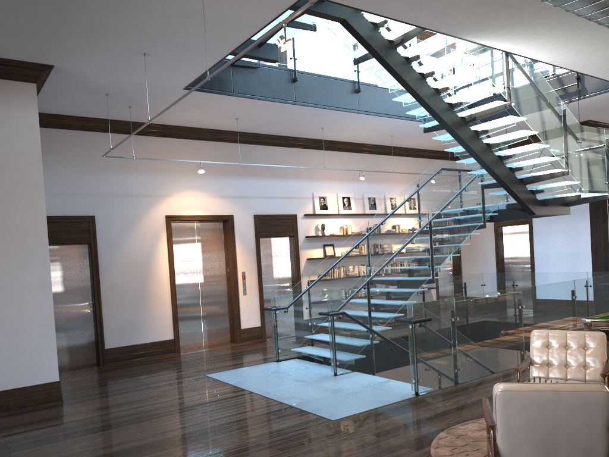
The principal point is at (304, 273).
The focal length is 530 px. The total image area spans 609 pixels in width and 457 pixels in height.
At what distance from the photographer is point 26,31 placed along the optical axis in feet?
19.0

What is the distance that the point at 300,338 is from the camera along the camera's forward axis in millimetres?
9112

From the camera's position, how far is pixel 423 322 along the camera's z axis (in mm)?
6352

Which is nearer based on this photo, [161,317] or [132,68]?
[132,68]

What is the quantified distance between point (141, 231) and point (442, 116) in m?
5.74

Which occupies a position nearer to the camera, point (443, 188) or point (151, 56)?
point (151, 56)

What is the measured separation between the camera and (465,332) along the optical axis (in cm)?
680

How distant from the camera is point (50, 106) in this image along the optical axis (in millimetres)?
8501

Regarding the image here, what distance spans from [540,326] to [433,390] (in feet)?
7.68

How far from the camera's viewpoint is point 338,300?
7.60 meters

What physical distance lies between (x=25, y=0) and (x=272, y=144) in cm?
674

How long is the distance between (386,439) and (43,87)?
6740 millimetres

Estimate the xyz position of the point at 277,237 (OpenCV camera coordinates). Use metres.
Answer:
(-0.61, -0.81, 11.89)

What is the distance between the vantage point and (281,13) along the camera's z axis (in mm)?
5762

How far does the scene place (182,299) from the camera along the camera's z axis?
1067 centimetres

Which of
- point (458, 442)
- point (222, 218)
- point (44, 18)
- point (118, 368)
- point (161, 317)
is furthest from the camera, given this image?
point (222, 218)

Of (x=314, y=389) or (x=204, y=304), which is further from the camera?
(x=204, y=304)

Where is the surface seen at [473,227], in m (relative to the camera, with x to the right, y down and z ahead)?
(3.03, -0.84, 9.48)

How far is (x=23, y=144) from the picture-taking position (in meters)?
6.77

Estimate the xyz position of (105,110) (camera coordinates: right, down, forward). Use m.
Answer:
(-3.36, -2.75, 8.91)

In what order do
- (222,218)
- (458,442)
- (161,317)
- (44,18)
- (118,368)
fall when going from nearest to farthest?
(458,442)
(44,18)
(118,368)
(161,317)
(222,218)

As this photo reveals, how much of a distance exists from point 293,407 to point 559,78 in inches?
338

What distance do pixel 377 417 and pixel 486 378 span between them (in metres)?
2.08
